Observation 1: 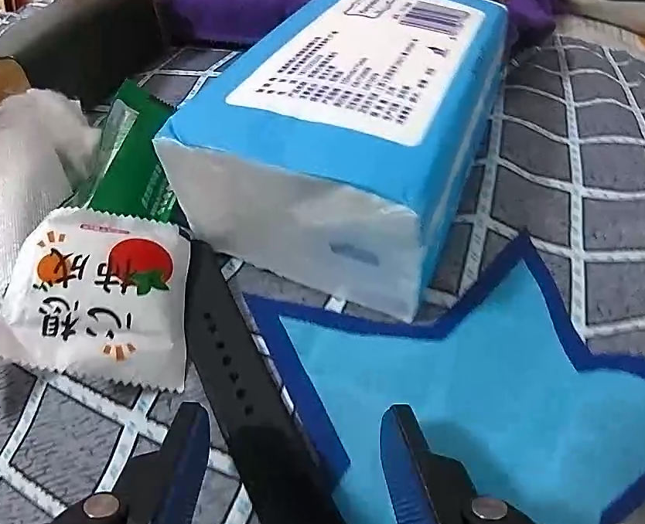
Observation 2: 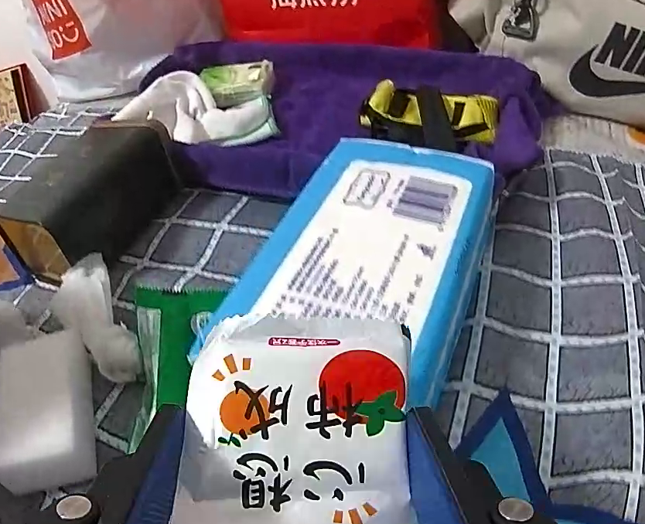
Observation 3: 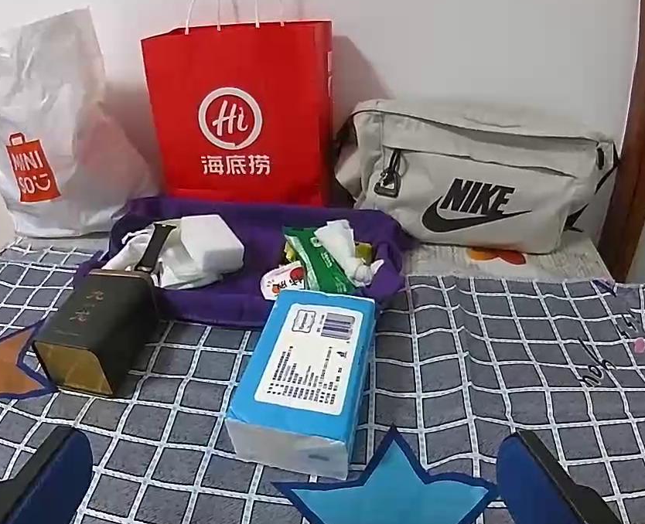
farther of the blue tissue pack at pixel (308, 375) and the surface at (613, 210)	The surface at (613, 210)
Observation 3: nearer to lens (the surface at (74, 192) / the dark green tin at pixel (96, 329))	The dark green tin at pixel (96, 329)
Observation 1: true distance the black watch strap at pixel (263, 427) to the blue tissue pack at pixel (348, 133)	0.087 m
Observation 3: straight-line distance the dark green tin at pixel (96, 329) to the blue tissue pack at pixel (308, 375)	0.194 m
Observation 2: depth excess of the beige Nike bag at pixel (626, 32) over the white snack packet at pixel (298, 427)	0.204 m
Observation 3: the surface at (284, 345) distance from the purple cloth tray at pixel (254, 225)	0.292 m
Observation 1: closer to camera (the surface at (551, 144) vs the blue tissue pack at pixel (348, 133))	The blue tissue pack at pixel (348, 133)
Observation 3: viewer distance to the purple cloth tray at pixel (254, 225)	0.638 m
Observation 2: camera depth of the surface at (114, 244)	0.295 m
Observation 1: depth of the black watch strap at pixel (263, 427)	0.131 m
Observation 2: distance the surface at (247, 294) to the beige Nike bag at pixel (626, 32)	0.376 m
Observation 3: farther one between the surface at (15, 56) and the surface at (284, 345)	The surface at (15, 56)
